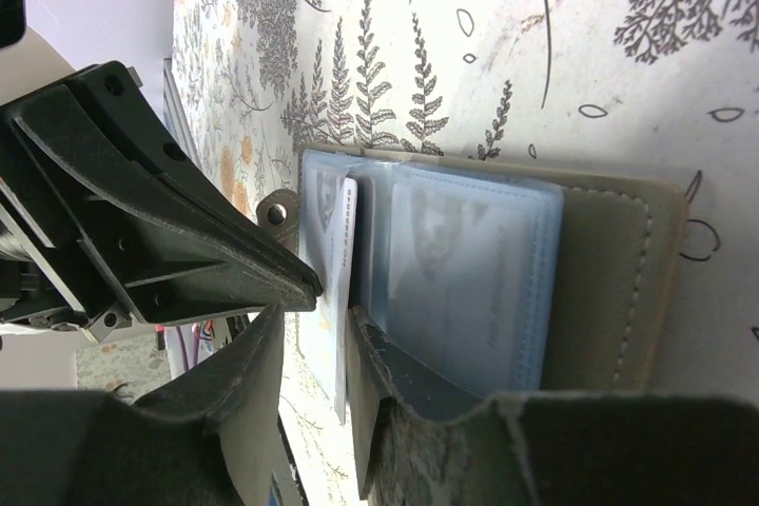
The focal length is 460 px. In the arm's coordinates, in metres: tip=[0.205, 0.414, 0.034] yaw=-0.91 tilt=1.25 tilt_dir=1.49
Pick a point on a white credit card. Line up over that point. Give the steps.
White credit card: at (329, 195)
Where the gripper would land: (385, 304)
Gap right in the picture ≈ -0.018 m
Gap up in the picture ≈ 0.037 m
Picture right, in the arm's axes = (cos(yaw), sin(yaw)) = (cos(-0.91), sin(-0.91)) = (0.614, -0.790)
Picture up, in the arm's axes = (-sin(yaw), cos(yaw)) = (0.790, 0.614)
Move = gap right × picture right + gap up × picture up = -0.018 × (0.614, -0.790) + 0.037 × (0.790, 0.614) = (0.018, 0.037) m
Target = tip + move = (0.205, 0.414) + (0.018, 0.037) = (0.223, 0.451) m
Distance to move = √(0.018² + 0.037²) = 0.041 m
Lined up before the move (within 0.02 m)? 0.041 ≥ 0.02, so no
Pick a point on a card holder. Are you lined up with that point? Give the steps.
Card holder: at (623, 211)
Where the gripper would land: (385, 304)
Gap right in the picture ≈ 0.080 m
Gap up in the picture ≈ 0.038 m
Picture right, in the arm's axes = (cos(yaw), sin(yaw)) = (cos(-0.91), sin(-0.91)) = (0.614, -0.790)
Picture up, in the arm's axes = (-sin(yaw), cos(yaw)) = (0.790, 0.614)
Move = gap right × picture right + gap up × picture up = 0.080 × (0.614, -0.790) + 0.038 × (0.790, 0.614) = (0.079, -0.040) m
Target = tip + move = (0.205, 0.414) + (0.079, -0.040) = (0.284, 0.374) m
Distance to move = √(0.079² + (-0.040)²) = 0.089 m
Lined up (within 0.02 m)? 0.089 ≥ 0.02, so no
